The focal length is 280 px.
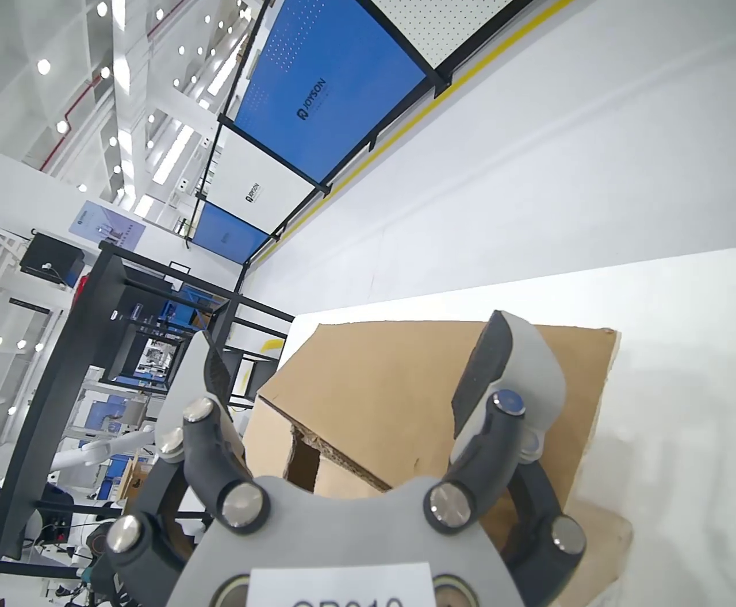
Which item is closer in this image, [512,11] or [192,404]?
[192,404]

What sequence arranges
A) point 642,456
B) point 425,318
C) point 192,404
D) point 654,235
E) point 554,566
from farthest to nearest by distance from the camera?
point 654,235 > point 425,318 > point 642,456 > point 192,404 > point 554,566

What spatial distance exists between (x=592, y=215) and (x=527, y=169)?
37.1 cm

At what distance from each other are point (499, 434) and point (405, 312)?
35.1cm

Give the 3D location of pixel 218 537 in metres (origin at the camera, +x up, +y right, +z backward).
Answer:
(-0.046, -0.027, -0.052)

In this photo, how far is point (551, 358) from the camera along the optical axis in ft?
0.259

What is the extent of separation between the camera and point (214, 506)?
2.25 inches

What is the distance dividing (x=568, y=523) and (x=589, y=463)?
7.25 inches

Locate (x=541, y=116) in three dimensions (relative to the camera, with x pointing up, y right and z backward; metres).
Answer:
(0.773, 0.765, -1.106)

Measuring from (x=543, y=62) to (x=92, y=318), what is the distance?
2.024 metres

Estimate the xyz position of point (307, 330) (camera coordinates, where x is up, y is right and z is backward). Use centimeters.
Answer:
(-7.5, -12.9, -67.8)

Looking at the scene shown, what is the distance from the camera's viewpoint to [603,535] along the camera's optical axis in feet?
0.551

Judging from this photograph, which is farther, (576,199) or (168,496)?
(576,199)

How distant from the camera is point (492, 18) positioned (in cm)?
149.4

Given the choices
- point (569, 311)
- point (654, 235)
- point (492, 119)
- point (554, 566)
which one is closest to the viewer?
point (554, 566)

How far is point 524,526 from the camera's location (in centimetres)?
6.9

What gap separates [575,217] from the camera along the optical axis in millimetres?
846

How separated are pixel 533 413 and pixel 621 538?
0.635 feet

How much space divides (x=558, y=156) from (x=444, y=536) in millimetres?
1298

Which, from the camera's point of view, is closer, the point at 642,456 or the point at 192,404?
the point at 192,404

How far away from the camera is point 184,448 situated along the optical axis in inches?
2.75

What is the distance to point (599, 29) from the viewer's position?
1.001m

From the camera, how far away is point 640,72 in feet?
2.657
